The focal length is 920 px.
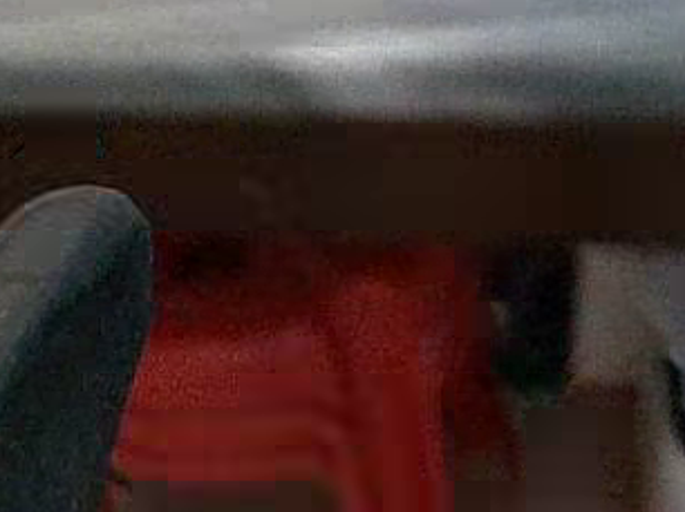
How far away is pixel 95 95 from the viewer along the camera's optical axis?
232 millimetres

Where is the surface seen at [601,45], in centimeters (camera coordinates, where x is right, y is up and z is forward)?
(6.3, 5.1, 21.4)

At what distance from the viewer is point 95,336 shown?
0.084 meters

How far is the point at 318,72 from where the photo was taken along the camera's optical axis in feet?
0.723

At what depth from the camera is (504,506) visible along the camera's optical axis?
0.833m

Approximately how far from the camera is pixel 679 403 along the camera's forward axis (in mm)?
726

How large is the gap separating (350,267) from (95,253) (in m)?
0.449

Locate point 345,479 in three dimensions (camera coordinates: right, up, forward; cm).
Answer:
(0.3, -13.8, 57.0)

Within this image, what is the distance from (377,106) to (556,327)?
0.785 meters

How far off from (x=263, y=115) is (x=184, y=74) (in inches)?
0.92

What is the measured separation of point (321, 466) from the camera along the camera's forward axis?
56.1 cm

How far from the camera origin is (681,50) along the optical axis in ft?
0.687

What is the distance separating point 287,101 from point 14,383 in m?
0.161

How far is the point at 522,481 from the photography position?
3.153 ft

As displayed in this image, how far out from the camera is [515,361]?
100.8 centimetres

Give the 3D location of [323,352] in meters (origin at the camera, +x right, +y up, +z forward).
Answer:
(-0.010, -0.053, 0.510)
